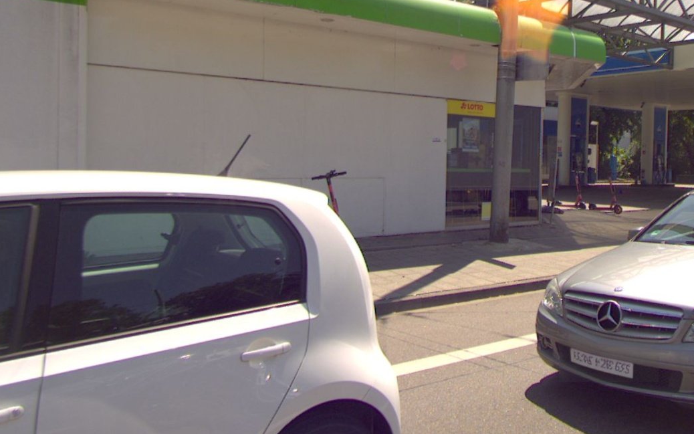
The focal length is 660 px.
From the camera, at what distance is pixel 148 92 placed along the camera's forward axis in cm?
924

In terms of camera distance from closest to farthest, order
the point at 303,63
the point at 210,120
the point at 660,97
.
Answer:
the point at 210,120 → the point at 303,63 → the point at 660,97

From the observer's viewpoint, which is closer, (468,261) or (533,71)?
(468,261)

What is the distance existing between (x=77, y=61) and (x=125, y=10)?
977mm

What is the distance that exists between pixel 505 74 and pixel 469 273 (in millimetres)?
3915

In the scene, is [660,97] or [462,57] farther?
[660,97]

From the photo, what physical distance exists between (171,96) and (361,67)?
3.15m

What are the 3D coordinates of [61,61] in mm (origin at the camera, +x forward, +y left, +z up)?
(8409, 3427, 1821)

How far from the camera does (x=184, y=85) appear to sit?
31.1 feet

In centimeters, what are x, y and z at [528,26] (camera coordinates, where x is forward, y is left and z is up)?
(1142, -324, 328)

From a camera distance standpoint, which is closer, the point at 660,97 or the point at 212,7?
the point at 212,7

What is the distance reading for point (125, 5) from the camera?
894 centimetres

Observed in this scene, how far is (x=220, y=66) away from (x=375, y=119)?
111 inches

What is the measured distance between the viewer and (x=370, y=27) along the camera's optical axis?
10764 millimetres

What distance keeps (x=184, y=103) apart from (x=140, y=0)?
4.65ft

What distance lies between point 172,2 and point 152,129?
5.55 feet

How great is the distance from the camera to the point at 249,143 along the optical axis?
10.0 m

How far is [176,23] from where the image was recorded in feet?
30.5

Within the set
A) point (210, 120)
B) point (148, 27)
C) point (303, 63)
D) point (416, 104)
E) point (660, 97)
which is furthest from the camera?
point (660, 97)

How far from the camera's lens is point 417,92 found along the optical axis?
38.1 ft

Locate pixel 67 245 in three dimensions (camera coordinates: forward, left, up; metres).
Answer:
(2.72, 1.06, -0.10)

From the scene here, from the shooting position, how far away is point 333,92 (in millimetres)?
10753

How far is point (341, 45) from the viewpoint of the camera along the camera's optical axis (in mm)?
10711
